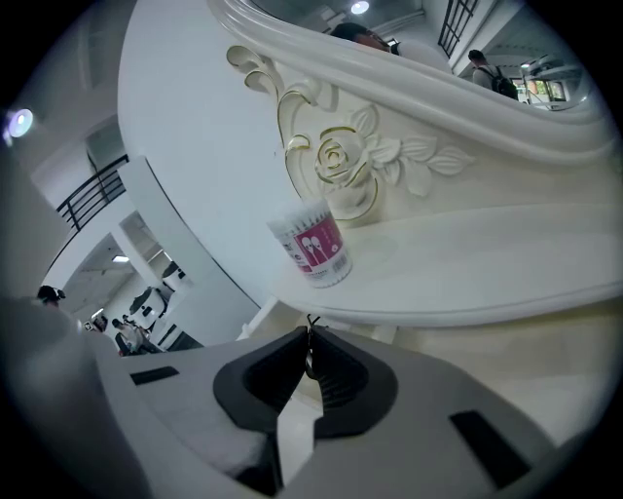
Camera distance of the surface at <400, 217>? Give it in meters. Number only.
0.17

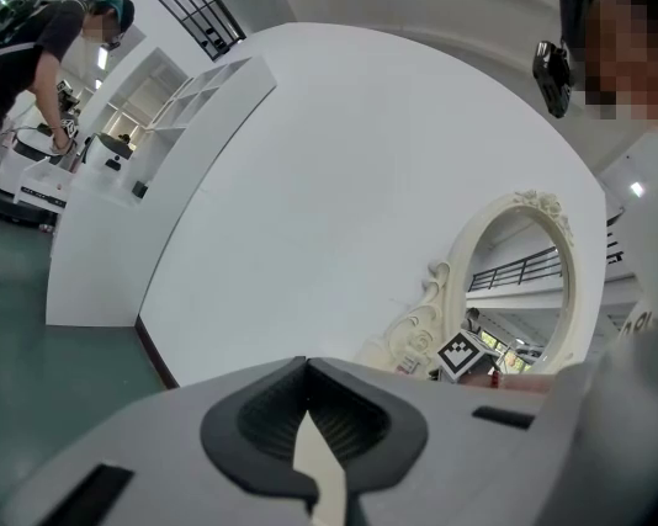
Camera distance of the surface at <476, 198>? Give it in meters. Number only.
0.54

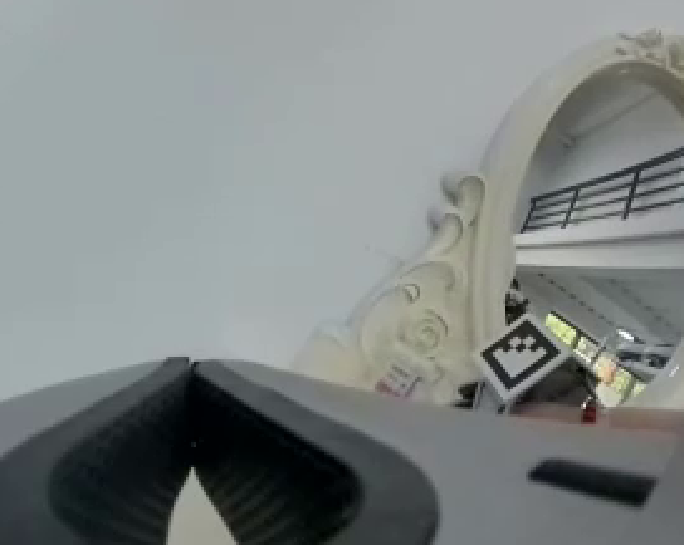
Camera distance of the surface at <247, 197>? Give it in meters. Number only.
0.59

